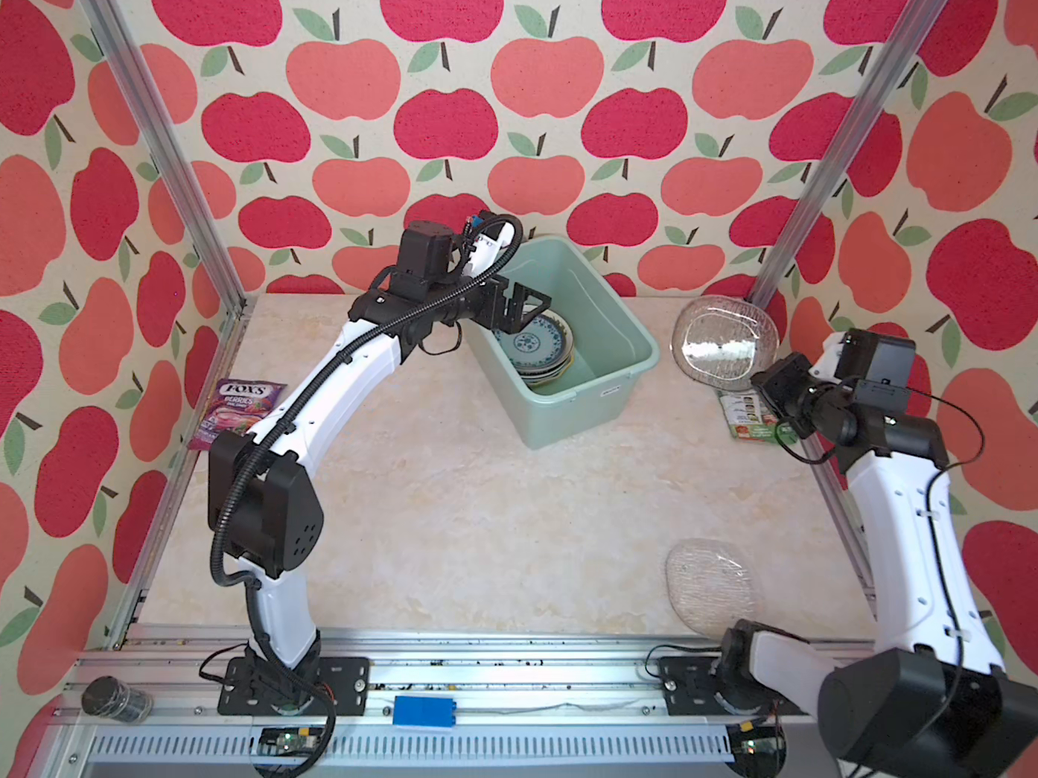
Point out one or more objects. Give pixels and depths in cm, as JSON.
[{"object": "clear textured glass plate", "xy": [684, 572], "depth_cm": 85.4}, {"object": "cream plate with bamboo", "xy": [561, 371], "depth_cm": 107.3}, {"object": "mint green plastic bin", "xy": [613, 345], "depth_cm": 98.7}]
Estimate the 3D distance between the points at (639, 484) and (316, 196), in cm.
81.5
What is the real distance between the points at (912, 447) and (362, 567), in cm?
73.0
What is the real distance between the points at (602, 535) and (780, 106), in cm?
79.4
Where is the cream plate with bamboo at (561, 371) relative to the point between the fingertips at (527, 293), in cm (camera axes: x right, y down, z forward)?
9.6, 12.5, 27.3
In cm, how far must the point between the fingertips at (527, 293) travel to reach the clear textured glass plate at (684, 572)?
50.3
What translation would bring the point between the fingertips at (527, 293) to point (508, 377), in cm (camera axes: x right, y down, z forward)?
-2.3, 12.5, 6.8
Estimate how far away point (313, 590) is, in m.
0.840
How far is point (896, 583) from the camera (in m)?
0.441
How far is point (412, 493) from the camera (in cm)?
94.4
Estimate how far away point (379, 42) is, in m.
0.870
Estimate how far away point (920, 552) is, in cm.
44.0
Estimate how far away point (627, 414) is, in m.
1.039
